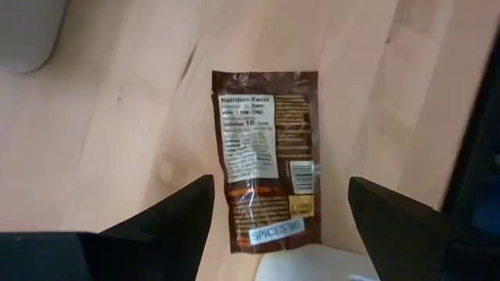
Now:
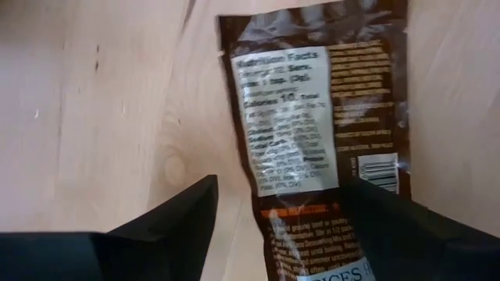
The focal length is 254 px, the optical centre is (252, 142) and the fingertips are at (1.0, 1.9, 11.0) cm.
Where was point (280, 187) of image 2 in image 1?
[242, 176]
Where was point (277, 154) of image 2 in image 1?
[241, 155]
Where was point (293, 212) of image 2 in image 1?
[249, 191]
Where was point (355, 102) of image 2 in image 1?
[289, 129]
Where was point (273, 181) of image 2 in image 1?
[238, 172]
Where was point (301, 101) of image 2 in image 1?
[258, 125]
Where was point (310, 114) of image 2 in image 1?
[262, 133]
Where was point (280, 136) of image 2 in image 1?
[244, 145]
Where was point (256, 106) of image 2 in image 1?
[231, 126]
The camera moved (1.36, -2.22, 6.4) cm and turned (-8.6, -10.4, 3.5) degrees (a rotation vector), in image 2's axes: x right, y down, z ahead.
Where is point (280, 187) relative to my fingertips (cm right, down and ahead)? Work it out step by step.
Same point in image 1: (242, 176)
Lens distortion: small
Corrected for the turn = (242, 176) rotated by (8.6, 10.4, -3.5) degrees = (289, 137)
Disparity in y = 137 − 187 = -50 px
Pixels from centre = 137 − 142 = -5 px
Depth = (focal length × move down − pixels from centre × move ahead) ÷ disparity = (254 × (-2.22) − (-5) × 6.4) ÷ (-50) = (-563.88 − (-32)) ÷ (-50) = -531.88 ÷ (-50) = 10.6 cm
Right of the camera = (x − centre x) × depth ÷ focal length = (280 − 252) × 10.6 ÷ 254 = 1.2 cm
Down from the camera = (y − centre y) × depth ÷ focal length = (187 − 142) × 10.6 ÷ 254 = 1.9 cm
From the fingertips = (right, down, depth) − fingertips = (1.2, 1.9, 10.6) − (1.0, 1.9, 11.0) = (0.2, 0.0, -0.4) cm
Would closing now pinch that exact spot? yes
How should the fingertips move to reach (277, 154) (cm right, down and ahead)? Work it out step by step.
Same point in image 1: (241, 155)
Lens distortion: small
Corrected for the turn = (241, 155) rotated by (8.6, 10.4, -3.5) degrees = (287, 116)
Disparity in y = 116 − 154 = -38 px
Pixels from centre = 116 − 142 = -26 px
Depth = (focal length × move down − pixels from centre × move ahead) ÷ disparity = (254 × (-2.22) − (-26) × 6.4) ÷ (-38) = (-563.88 − (-166.4)) ÷ (-38) = -397.48 ÷ (-38) = 10.5 cm
Right of the camera = (x − centre x) × depth ÷ focal length = (277 − 252) × 10.5 ÷ 254 = 1.0 cm
Down from the camera = (y − centre y) × depth ÷ focal length = (154 − 142) × 10.5 ÷ 254 = 0.5 cm
From the fingertips = (right, down, depth) − fingertips = (1.0, 0.5, 10.5) − (1.0, 1.9, 11.0) = (0.0, -1.4, -0.5) cm
Would closing now pinch that exact spot? maybe
